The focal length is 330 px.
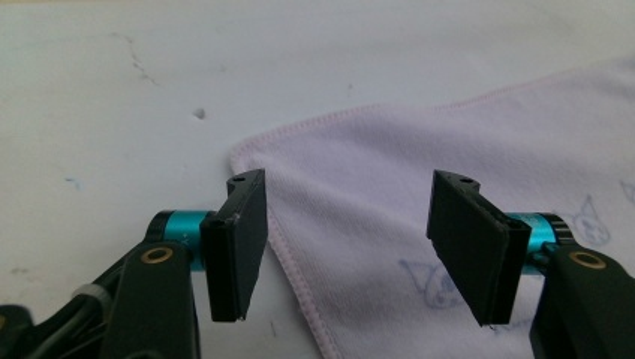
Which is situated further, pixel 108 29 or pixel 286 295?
pixel 108 29

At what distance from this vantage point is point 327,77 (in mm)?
187

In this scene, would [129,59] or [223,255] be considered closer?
[223,255]

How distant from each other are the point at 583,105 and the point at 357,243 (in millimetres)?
209

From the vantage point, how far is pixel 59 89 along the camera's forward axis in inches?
5.78

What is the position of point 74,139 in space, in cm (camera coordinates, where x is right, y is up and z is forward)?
(-10.3, 1.7, 13.6)

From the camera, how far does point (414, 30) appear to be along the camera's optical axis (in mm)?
230

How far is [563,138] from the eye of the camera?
20.5 centimetres

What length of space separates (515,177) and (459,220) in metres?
0.118

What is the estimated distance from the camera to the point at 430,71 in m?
0.210

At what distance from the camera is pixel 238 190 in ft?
0.289

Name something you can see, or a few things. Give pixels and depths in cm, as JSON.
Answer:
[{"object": "towel", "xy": [390, 163], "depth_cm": 16.4}]

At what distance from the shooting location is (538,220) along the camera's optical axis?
7.9cm

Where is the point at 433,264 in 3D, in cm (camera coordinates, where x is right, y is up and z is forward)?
(4.6, -3.4, 12.9)

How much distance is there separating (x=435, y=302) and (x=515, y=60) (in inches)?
7.93

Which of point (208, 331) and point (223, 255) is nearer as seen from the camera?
point (223, 255)

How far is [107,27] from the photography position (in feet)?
0.563

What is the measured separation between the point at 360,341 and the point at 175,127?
0.394 feet
